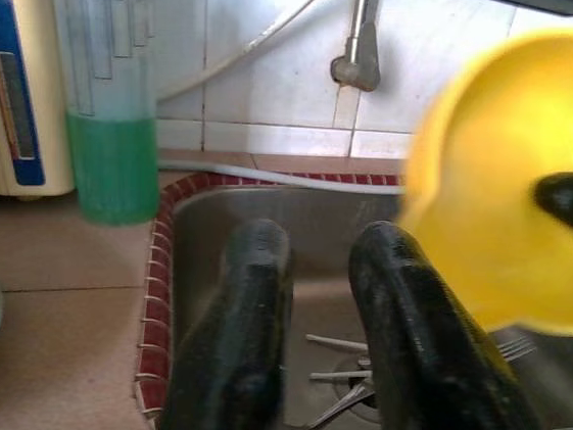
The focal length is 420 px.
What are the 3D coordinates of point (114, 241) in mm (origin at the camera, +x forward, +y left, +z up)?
(289, 121, -19)

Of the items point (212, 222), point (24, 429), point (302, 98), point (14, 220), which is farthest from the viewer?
point (302, 98)

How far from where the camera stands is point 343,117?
50.5 centimetres

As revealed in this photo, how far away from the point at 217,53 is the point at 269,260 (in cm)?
40.5

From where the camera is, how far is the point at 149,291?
0.246 metres

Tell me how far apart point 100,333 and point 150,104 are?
160mm

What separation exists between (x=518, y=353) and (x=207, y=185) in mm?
372

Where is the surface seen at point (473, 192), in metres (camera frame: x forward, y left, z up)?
(0.179, -0.082, 0.010)

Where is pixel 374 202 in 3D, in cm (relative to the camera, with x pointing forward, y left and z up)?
(46.2, -9.8, 1.3)

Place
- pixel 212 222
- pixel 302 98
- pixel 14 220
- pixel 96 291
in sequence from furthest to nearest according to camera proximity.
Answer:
pixel 302 98 → pixel 212 222 → pixel 14 220 → pixel 96 291

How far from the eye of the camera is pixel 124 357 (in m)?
0.197

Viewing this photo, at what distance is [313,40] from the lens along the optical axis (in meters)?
0.455

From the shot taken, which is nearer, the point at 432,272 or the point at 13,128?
the point at 432,272

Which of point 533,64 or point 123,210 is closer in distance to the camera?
point 533,64

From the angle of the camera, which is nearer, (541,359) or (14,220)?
(14,220)

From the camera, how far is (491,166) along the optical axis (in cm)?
17.8

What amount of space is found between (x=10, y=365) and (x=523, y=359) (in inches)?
17.85

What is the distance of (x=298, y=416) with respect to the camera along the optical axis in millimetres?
349

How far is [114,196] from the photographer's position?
0.972ft

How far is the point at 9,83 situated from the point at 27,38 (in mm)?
30

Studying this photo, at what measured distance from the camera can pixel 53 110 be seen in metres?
0.270

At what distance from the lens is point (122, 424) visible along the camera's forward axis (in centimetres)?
16.6

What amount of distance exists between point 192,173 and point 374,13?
0.882ft
